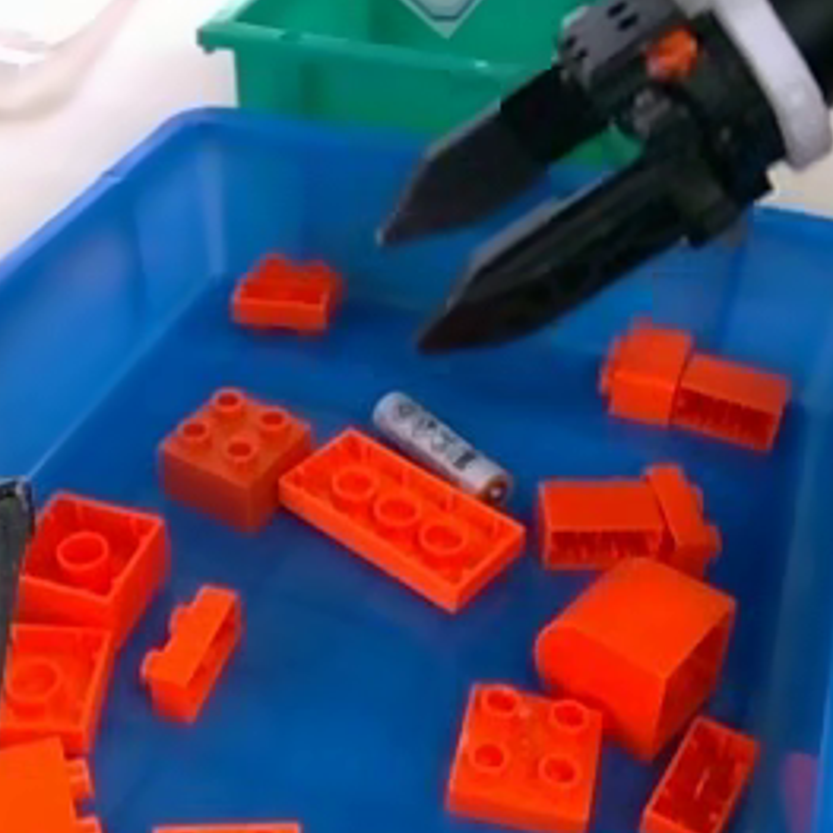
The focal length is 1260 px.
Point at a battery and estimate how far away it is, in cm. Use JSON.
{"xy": [400, 422], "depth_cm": 34.0}
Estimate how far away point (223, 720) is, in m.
0.275
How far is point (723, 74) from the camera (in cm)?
28.6
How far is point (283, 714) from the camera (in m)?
0.276
